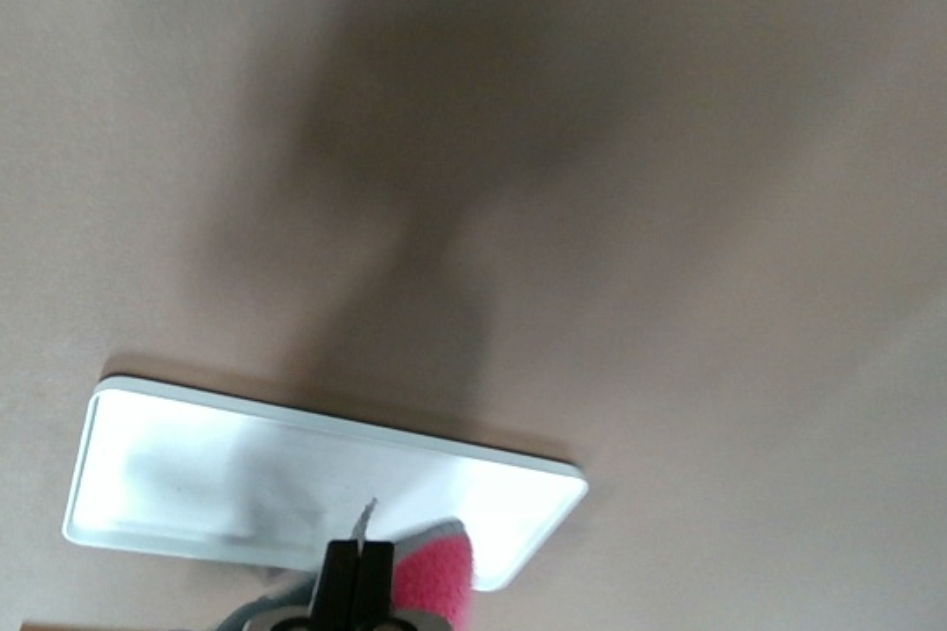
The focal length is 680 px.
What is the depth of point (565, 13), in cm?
21.0
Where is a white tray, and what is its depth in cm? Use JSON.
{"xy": [188, 472], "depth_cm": 31.1}
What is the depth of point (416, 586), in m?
0.208
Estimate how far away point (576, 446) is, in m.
0.342
